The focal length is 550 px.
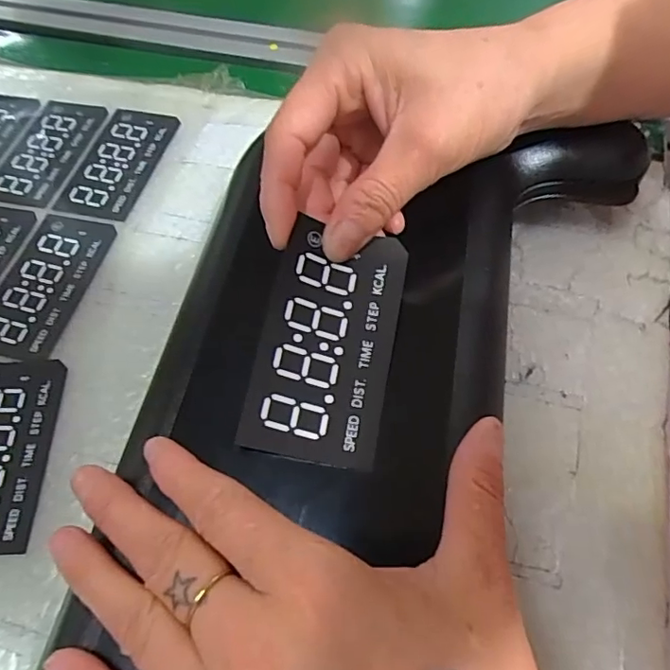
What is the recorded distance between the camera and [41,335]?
28.5 cm

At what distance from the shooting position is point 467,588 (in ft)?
0.494

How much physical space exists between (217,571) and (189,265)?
18.6 cm

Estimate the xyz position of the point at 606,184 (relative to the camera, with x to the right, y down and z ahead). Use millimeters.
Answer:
(135, -75, 276)

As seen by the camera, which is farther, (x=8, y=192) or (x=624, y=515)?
(x=8, y=192)

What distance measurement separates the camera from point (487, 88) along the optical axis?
0.666 feet

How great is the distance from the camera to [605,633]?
0.672 ft

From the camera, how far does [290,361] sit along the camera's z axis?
0.676 ft

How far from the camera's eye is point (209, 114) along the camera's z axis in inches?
14.42

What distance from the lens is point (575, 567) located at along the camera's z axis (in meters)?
0.217

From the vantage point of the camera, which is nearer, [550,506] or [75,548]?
[75,548]

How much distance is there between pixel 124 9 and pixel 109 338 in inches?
12.20

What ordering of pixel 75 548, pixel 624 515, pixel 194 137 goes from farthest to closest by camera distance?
1. pixel 194 137
2. pixel 624 515
3. pixel 75 548

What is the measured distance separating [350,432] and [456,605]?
6.9 cm

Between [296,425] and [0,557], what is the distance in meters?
0.143

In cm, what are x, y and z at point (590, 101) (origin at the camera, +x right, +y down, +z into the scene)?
(11.4, -10.4, 24.7)

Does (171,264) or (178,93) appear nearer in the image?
(171,264)

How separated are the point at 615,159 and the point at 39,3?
1.516ft

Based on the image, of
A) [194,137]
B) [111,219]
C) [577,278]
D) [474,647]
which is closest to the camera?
[474,647]

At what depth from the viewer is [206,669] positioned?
0.464 ft

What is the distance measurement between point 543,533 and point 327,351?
115mm

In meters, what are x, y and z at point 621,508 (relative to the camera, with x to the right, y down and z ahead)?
(0.117, 0.071, 0.227)

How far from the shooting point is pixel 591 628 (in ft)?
0.675
